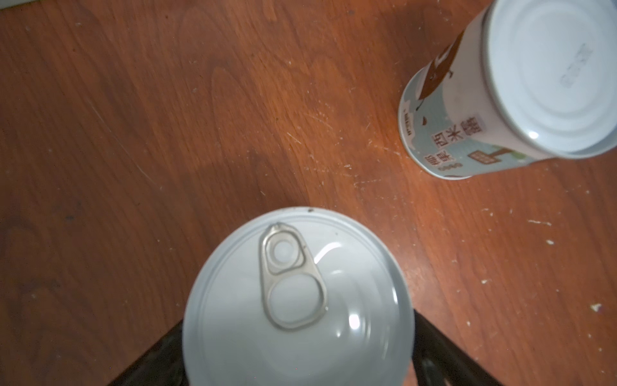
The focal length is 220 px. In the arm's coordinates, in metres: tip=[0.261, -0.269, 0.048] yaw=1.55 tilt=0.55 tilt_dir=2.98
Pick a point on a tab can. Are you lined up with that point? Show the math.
Tab can: at (297, 301)
Spot straight below the gripper: (301, 327)
Error right in the image: about -0.003 m
Error up in the image: about 0.018 m
Image right, in the arm's axes = (cos(yaw), sin(yaw)) = (cos(1.55), sin(1.55)) = (0.021, 1.000)
Image up, in the arm's axes = (-sin(yaw), cos(yaw)) = (-1.000, 0.021)
Move = error right * image right + error up * image up = -0.003 * (0.021, 1.000) + 0.018 * (-1.000, 0.021) = (-0.018, -0.003) m
New position = tip + move = (0.261, -0.269) + (-0.018, -0.003) = (0.243, -0.272) m
Distance to move = sqrt((-0.018)^2 + (-0.003)^2) = 0.018 m
Lined up (within 0.02 m)? 0.018 < 0.02, so yes
